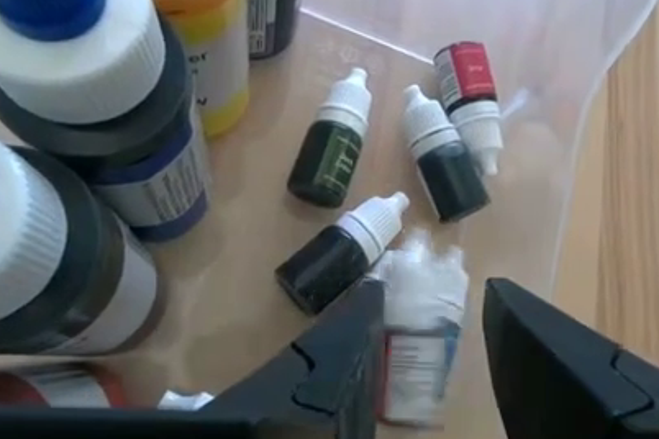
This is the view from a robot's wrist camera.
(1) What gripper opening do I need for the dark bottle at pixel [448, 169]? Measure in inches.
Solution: 0.7in wide.
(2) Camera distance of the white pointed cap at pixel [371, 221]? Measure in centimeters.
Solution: Around 16.9cm.
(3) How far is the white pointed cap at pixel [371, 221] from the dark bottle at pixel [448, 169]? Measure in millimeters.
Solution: Roughly 32mm in a straight line.
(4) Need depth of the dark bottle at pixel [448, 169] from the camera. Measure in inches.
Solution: That's 7.0in.
